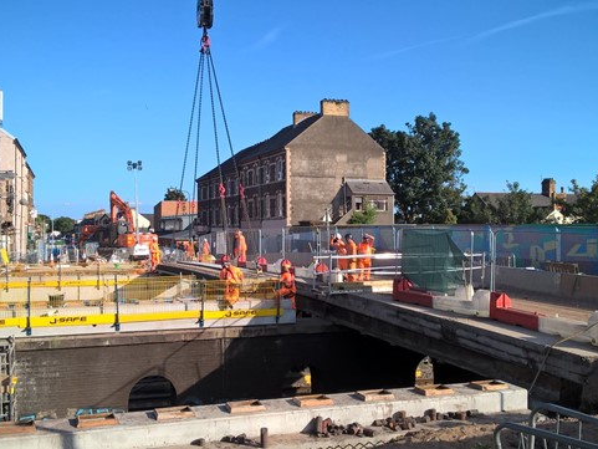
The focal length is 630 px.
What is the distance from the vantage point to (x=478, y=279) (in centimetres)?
1929

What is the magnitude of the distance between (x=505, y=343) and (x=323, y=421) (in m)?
3.83

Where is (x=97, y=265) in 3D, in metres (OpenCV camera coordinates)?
(-11.14, 2.27, 34.22)

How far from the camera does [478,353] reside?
11033 millimetres

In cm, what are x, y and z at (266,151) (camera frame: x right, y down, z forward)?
(-284, -643, 5490)

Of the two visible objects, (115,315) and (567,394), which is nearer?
(567,394)

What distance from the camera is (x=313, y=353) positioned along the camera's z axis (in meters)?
16.8

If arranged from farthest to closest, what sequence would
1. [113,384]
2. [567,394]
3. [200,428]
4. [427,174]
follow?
[427,174] > [113,384] > [567,394] > [200,428]

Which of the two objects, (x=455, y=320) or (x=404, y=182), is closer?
(x=455, y=320)

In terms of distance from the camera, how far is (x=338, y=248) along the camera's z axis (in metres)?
19.7

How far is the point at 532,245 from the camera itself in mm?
20227

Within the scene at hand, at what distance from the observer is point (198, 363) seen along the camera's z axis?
1596 centimetres

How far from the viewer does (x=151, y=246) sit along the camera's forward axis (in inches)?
1442

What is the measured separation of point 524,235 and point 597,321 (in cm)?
1188

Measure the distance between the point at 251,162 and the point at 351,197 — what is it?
1140cm

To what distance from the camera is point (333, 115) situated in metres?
53.7

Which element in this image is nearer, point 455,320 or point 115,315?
point 455,320

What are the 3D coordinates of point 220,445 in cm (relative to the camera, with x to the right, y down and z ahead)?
(-93, 262, 740)

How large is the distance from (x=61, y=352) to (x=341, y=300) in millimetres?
7069

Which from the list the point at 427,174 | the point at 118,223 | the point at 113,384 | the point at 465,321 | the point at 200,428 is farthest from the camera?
the point at 427,174

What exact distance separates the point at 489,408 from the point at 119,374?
9626 mm

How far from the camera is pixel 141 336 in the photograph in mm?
15565

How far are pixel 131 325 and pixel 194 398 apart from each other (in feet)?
8.19
